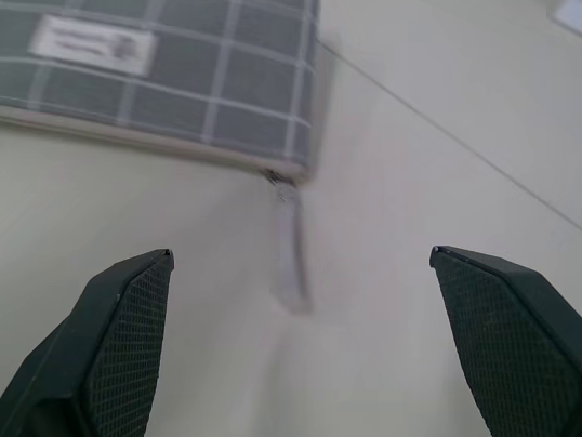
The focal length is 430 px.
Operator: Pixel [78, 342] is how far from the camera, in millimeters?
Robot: 61 millimeters
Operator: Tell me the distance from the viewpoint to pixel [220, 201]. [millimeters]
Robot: 184 millimeters
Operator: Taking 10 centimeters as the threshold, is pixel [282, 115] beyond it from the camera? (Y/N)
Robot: Y
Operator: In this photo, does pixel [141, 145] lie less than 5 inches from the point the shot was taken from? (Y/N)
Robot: N
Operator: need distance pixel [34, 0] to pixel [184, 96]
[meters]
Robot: 0.095 meters
